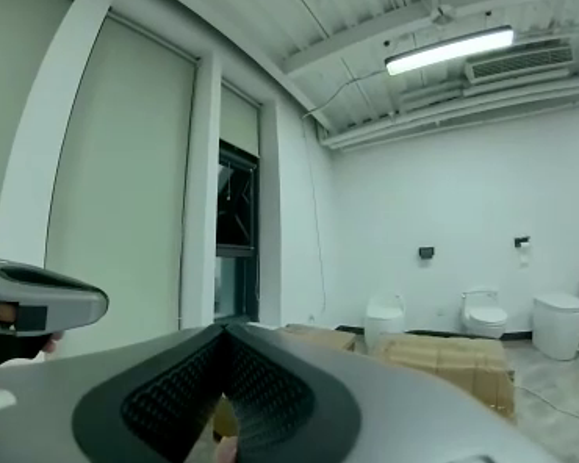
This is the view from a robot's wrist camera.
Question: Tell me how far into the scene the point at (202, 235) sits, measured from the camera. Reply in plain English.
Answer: The point at (202, 235) has a depth from the camera of 1.26 m.

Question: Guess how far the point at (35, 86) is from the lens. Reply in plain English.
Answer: From the lens, the point at (35, 86) is about 0.49 m away.

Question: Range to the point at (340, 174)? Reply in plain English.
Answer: The depth at the point at (340, 174) is 3.10 m.

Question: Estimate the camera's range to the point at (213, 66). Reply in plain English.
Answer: The point at (213, 66) is at a depth of 1.38 m.

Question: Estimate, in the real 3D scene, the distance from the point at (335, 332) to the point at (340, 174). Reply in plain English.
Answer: The segment joining the point at (335, 332) and the point at (340, 174) has a length of 2.17 m.

